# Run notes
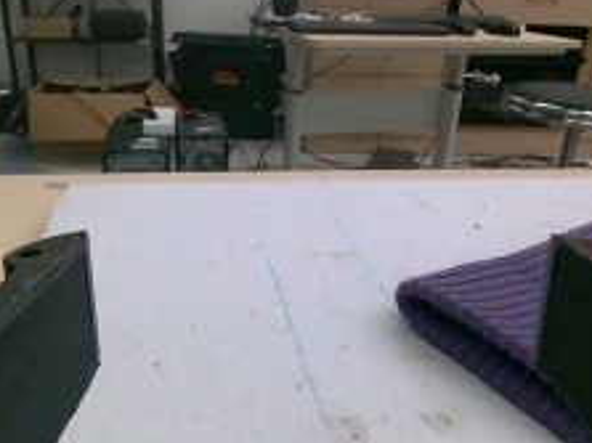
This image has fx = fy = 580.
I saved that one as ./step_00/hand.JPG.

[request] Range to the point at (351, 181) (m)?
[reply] approximately 0.45 metres
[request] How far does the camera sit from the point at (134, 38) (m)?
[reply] approximately 2.77 metres
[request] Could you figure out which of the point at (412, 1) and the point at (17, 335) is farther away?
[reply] the point at (412, 1)
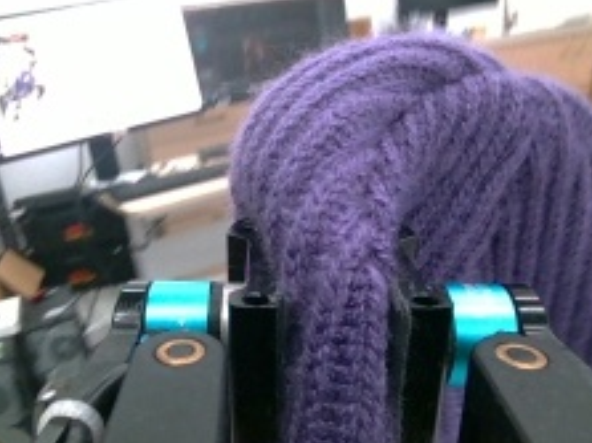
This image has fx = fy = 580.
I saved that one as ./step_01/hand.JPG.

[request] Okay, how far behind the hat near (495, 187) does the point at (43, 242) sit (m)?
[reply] approximately 2.53 metres
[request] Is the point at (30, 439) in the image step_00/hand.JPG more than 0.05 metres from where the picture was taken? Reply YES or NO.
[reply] YES
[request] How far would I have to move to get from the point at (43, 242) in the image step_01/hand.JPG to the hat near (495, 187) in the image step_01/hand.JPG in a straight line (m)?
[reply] approximately 2.81 metres
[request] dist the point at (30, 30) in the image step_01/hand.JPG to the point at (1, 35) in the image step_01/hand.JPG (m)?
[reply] approximately 0.07 metres
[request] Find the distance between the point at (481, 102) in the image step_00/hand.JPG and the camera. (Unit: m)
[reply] approximately 2.64 metres
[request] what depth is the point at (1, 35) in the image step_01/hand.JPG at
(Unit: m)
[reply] approximately 1.44 metres
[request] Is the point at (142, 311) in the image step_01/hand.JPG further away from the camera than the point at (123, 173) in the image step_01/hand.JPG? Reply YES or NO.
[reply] NO
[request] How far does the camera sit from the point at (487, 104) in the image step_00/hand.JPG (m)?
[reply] approximately 2.67 metres
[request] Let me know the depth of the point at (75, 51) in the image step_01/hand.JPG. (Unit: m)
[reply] approximately 1.54 metres
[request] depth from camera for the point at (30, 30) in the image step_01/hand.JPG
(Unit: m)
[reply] approximately 1.47 metres
